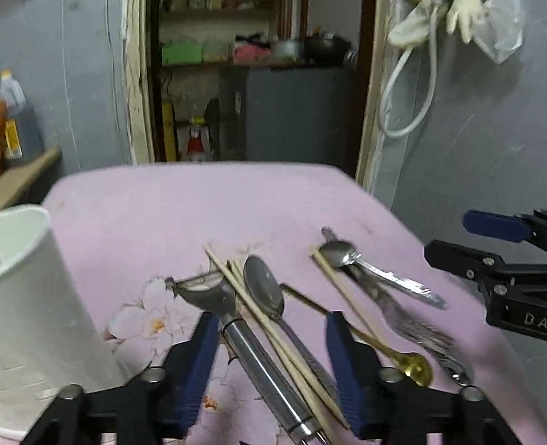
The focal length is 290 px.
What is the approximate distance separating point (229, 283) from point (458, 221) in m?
0.76

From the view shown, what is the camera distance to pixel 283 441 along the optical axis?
0.13 metres

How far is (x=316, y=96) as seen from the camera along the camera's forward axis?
1.14 m

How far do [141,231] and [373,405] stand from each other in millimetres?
281

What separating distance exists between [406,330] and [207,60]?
1.97m

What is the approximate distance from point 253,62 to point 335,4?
580 millimetres

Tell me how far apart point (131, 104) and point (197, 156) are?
1.03 meters

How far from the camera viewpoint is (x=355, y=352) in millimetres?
87

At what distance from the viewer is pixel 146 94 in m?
0.67

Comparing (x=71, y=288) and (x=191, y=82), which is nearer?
(x=71, y=288)

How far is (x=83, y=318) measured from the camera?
0.10 metres

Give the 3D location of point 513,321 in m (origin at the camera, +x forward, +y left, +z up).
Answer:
(0.097, -0.114, -0.043)

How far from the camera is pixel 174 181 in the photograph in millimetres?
380

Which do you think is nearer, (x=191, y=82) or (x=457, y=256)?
(x=457, y=256)

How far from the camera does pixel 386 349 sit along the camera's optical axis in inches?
7.17

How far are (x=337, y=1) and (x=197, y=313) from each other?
1548 millimetres

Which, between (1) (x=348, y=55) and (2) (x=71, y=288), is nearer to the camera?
(2) (x=71, y=288)

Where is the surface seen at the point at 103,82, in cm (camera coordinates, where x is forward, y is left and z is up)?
(57.3, 41.7, 35.9)

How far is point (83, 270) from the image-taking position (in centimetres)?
23.3

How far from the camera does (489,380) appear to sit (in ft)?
0.49

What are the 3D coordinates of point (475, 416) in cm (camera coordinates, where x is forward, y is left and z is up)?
(4.9, -5.4, -4.9)

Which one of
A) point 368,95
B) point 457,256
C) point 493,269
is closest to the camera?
point 493,269

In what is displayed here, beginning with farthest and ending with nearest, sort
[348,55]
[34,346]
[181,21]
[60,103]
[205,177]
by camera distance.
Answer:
1. [181,21]
2. [348,55]
3. [60,103]
4. [205,177]
5. [34,346]
